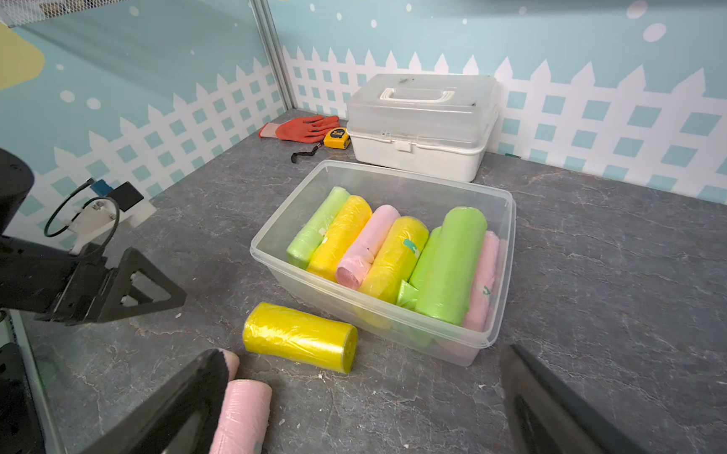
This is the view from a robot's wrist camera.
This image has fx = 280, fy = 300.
From the viewpoint of this photo, point (44, 8) is 0.440 m away.
From the camera's viewpoint, the closer of point (567, 162) and point (167, 305) is point (167, 305).
Along the camera's viewing axis, point (662, 446) is 0.262 m out.
Ranking point (473, 413) and point (547, 198) by depth, the farther comes out as point (547, 198).
The distance separating point (167, 305) and point (662, 446) is roughly 0.490 m.
The estimated depth of point (101, 395) from the camera is 0.358 m.
The straight-line distance between point (473, 413) and point (547, 198) is 0.345 m.
